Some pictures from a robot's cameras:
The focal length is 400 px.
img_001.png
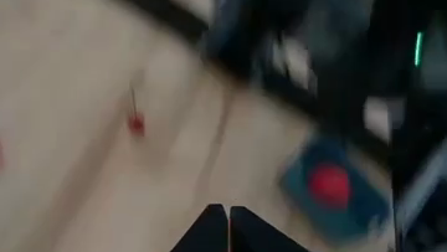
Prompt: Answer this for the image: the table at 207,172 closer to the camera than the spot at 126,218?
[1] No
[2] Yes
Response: 1

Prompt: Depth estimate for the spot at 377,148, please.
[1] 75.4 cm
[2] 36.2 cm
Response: 1

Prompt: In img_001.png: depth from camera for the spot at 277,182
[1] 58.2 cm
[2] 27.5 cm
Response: 1

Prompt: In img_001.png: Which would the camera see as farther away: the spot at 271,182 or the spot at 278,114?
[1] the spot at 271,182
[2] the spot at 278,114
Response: 2

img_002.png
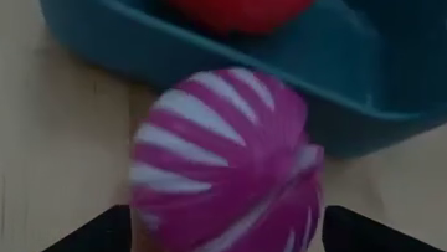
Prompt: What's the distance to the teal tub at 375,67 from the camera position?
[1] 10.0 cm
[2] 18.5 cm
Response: 2

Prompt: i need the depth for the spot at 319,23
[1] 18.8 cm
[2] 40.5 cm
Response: 1

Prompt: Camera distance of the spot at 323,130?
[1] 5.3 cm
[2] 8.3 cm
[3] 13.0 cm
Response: 3

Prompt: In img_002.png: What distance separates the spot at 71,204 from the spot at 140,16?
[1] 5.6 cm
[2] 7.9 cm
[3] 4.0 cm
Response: 1

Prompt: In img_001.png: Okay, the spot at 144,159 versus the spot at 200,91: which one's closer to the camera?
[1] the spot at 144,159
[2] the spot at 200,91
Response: 1

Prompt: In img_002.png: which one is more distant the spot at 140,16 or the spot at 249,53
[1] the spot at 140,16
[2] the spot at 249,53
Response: 2

